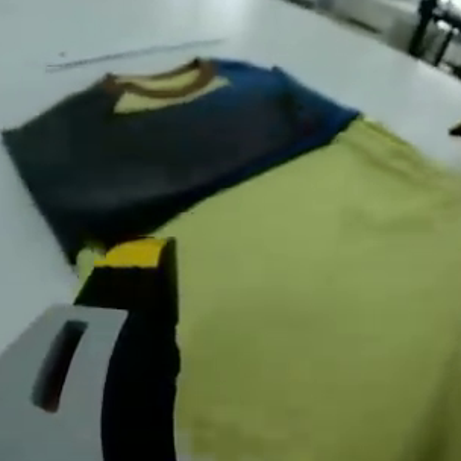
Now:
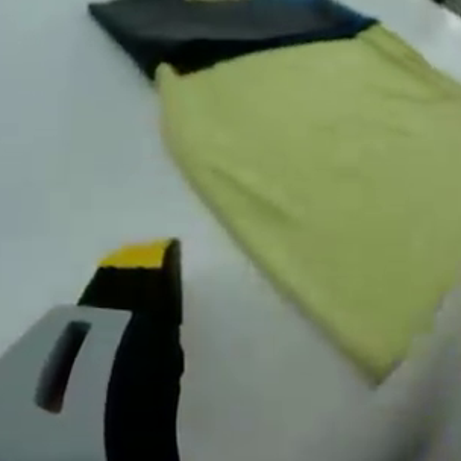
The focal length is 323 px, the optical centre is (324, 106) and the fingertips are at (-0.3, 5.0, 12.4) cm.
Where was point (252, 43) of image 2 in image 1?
[203, 188]
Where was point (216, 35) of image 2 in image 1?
[155, 188]
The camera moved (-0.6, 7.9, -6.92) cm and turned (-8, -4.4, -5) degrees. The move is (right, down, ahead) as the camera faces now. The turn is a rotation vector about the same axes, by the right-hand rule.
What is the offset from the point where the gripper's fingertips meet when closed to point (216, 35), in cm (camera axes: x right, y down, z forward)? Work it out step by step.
In image 1: (155, 188)
Lens distortion: too large to triangulate
Depth by eye ≈ 27.3 cm
Right of the camera ≈ -9.7 cm
Down from the camera ≈ -6.4 cm
Offset = (right, down, depth) - fingertips = (-9.7, -6.4, 27.3) - (-0.3, 5.0, 12.4) = (-9.4, -11.4, 14.9) cm
If I closed now, would that point be between the fingertips? no
